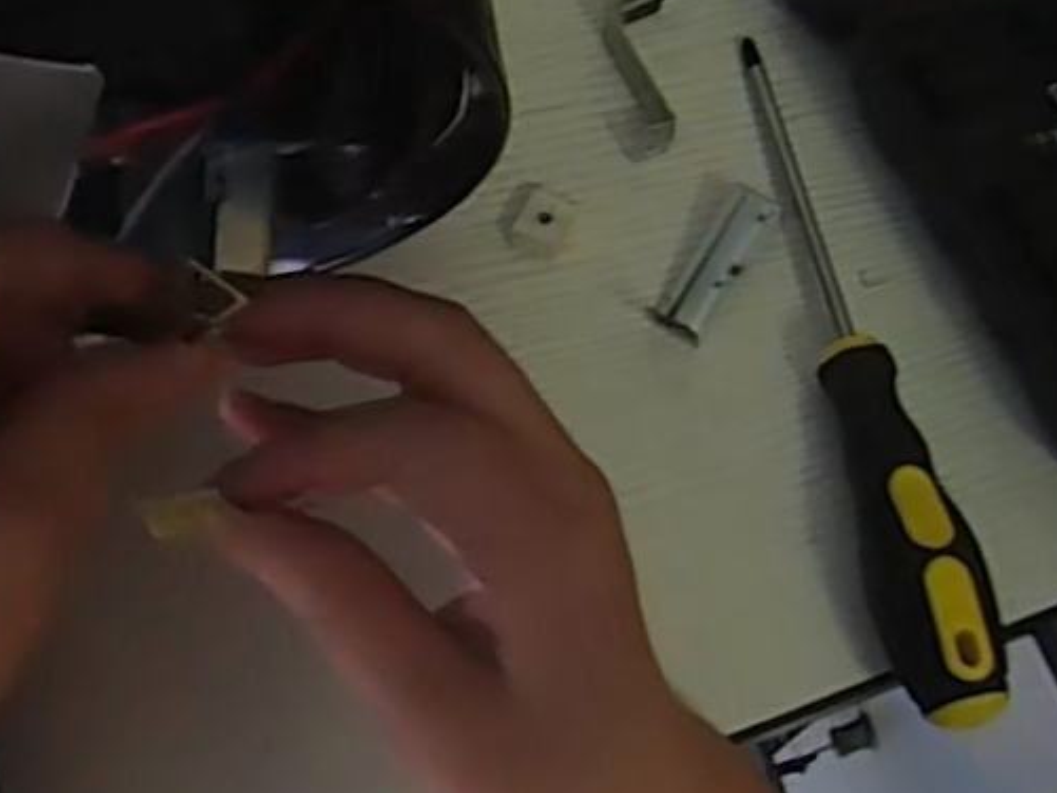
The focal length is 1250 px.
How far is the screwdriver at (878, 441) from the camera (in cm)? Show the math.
Opposite edges: (743, 38), (974, 726)
Physical span parallel to the image plane ≈ 20.8 cm
Apparent span = √((974 − 743)² + (726 − 38)²) = 726 px
Distance = focal length × physical span ÷ apparent span = 1250 × 20.8 ÷ 726 = 35.8 cm
